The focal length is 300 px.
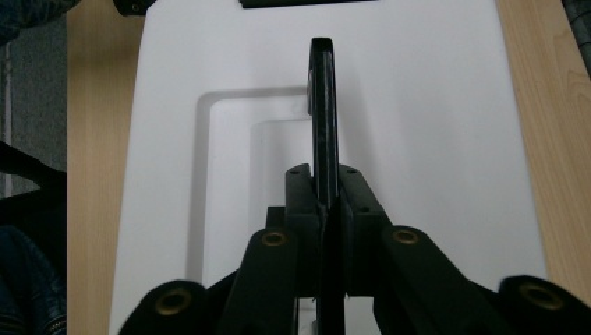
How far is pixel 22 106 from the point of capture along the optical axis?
942 mm

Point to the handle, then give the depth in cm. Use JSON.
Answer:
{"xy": [322, 105], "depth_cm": 9.8}

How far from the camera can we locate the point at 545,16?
361 mm

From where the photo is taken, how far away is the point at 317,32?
0.199m

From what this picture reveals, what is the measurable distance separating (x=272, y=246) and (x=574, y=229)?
0.386m

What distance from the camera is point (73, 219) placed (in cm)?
32.5

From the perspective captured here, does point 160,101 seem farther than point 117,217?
No

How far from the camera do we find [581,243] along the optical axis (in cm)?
31.0

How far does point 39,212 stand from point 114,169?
0.654ft

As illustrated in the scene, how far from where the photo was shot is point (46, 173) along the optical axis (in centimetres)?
58.6

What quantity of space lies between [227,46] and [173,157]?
0.081 meters

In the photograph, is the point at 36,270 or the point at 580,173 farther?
the point at 36,270

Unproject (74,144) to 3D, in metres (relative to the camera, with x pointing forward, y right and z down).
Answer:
(0.340, -0.249, -0.026)

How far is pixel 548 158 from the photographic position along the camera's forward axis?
328mm

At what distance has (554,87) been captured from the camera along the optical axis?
0.344 meters

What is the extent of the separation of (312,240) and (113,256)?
0.318m

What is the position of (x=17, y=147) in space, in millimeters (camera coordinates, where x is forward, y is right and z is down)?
(922, -851, -61)

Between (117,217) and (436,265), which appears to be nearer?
(436,265)
